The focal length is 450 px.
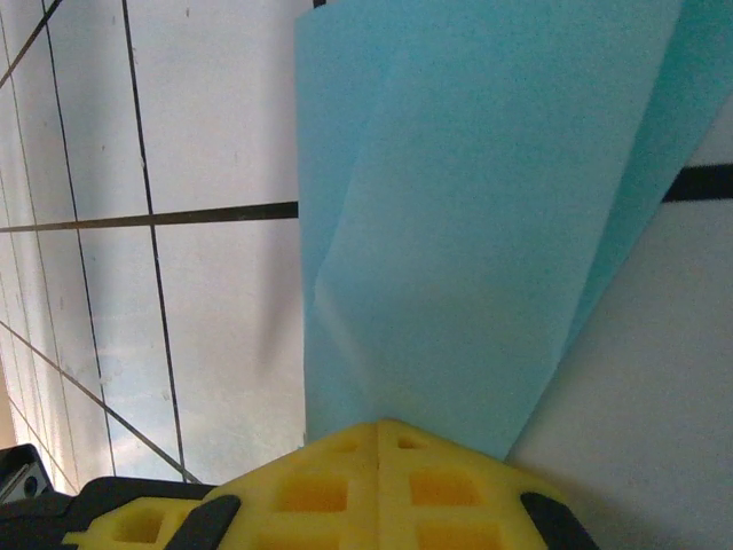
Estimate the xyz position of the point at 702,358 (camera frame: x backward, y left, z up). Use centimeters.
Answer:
(-5.5, -4.1, -1.0)

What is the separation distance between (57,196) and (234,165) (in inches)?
7.54

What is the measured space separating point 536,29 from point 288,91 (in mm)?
58

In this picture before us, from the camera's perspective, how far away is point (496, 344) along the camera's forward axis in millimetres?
74

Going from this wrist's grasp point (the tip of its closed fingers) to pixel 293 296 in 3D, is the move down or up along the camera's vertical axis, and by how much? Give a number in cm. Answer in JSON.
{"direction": "up", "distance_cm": 3.0}

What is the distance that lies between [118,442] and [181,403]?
0.330 ft

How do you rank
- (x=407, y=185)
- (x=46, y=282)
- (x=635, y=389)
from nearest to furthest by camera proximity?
(x=635, y=389) → (x=407, y=185) → (x=46, y=282)

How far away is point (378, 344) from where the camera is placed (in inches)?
3.61

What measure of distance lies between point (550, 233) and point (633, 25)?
0.027m

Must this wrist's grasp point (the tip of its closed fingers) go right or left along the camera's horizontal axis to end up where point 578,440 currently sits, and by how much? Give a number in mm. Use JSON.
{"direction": "right", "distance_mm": 30}

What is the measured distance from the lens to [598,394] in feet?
0.210

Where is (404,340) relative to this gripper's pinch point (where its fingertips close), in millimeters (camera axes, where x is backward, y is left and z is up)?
(6, -5, 23)

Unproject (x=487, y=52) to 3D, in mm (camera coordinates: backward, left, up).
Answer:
(-66, -18, 34)

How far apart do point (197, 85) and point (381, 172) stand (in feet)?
0.250

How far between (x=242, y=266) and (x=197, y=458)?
88mm

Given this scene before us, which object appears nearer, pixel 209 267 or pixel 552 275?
pixel 552 275

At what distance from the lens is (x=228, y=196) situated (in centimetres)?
12.5

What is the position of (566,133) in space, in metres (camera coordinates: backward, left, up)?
(-0.061, -0.027, 0.020)

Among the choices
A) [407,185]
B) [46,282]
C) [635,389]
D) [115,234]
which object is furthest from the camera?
[46,282]

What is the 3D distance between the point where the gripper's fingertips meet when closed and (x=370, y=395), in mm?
10

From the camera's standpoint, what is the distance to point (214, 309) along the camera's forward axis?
5.55 inches

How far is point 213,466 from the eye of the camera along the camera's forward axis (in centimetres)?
16.0

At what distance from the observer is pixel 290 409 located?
0.120m

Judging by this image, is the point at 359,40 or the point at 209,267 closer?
the point at 359,40

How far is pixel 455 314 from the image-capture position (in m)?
0.079

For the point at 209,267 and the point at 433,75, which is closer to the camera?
the point at 433,75

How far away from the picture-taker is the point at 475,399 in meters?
0.078
